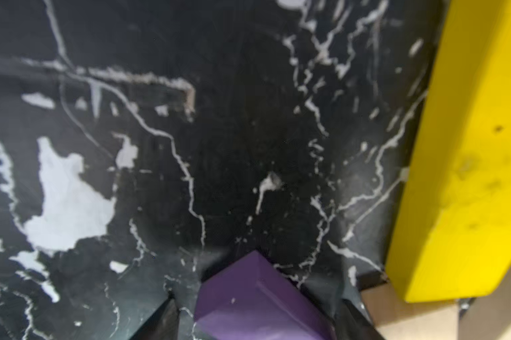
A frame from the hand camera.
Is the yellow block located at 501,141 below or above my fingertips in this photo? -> Above.
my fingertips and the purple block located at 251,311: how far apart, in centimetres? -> 2.2cm.
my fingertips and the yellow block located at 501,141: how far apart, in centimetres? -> 9.2cm.
